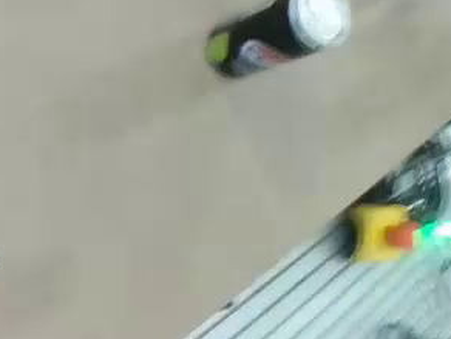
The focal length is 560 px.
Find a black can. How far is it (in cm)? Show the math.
Pixel: (277, 34)
Edge pixels: (266, 7), (291, 60)
Apparent span = √((291 - 266)² + (60 - 7)²) = 59 px
Actual span ≈ 4.9 cm
Distance from the camera = focal length · actual span / apparent span = 560 · 4.9 / 59 = 46.5 cm
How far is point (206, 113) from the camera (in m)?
0.52
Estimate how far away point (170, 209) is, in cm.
49.4
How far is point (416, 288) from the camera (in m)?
0.90
